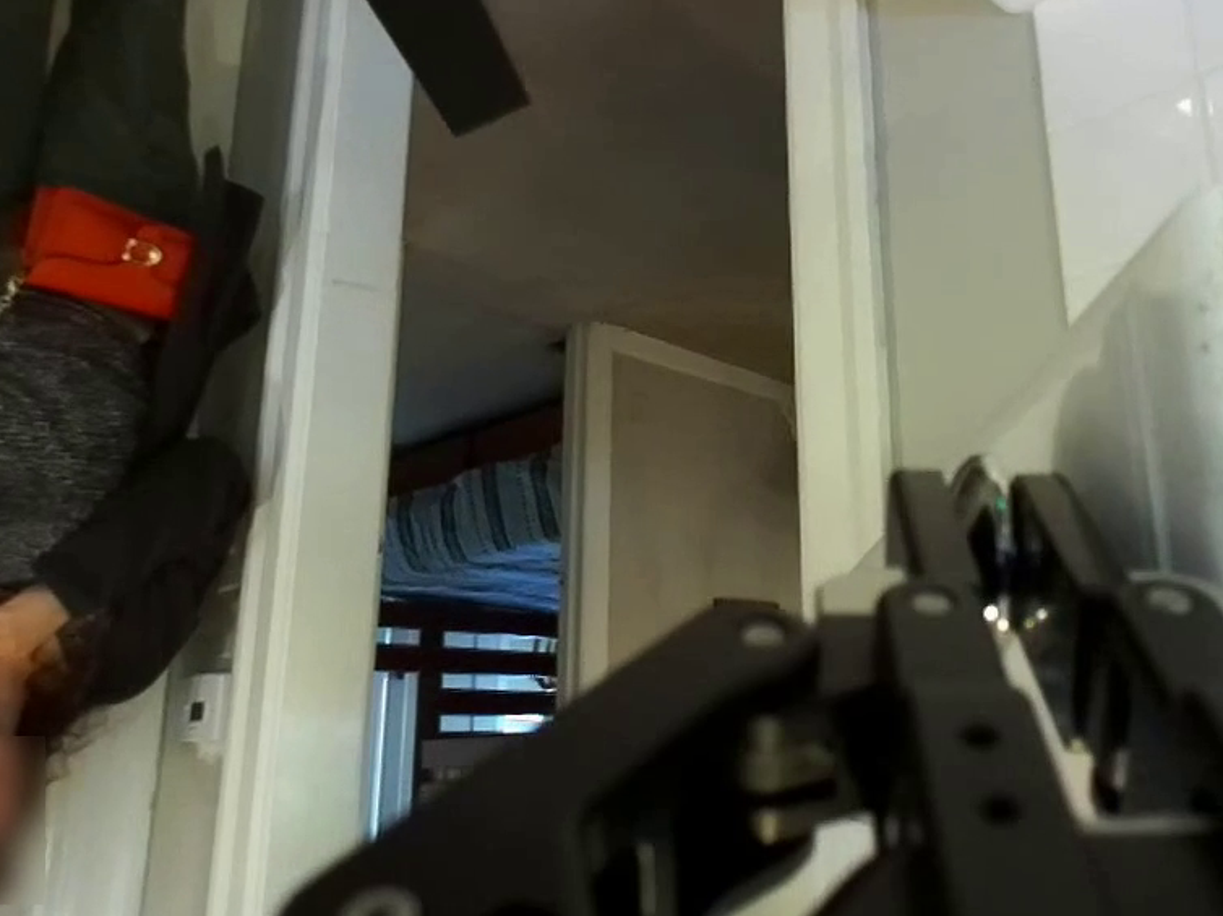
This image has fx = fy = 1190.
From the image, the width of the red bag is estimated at 0.4ft.
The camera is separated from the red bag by 4.8ft.
